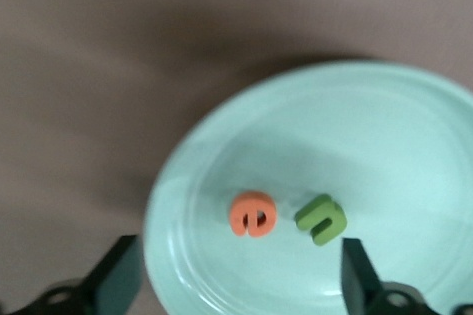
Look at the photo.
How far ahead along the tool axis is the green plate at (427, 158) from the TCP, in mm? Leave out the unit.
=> 48
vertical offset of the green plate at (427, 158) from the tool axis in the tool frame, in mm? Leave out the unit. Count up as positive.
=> 28
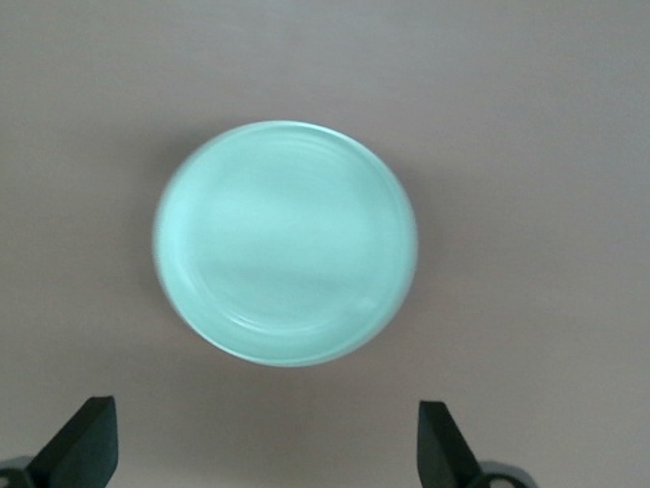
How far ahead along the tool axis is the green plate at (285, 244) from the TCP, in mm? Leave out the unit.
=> 258
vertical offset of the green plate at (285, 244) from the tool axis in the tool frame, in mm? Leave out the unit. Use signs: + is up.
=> 14
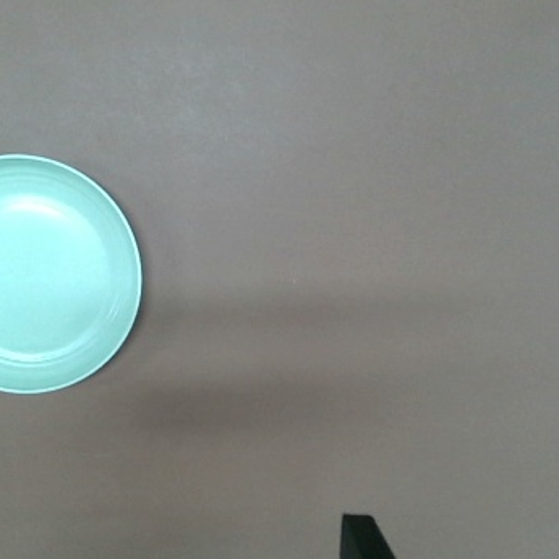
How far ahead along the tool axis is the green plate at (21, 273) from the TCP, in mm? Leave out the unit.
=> 378
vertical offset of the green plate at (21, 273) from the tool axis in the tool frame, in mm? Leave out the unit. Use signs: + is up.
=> 39
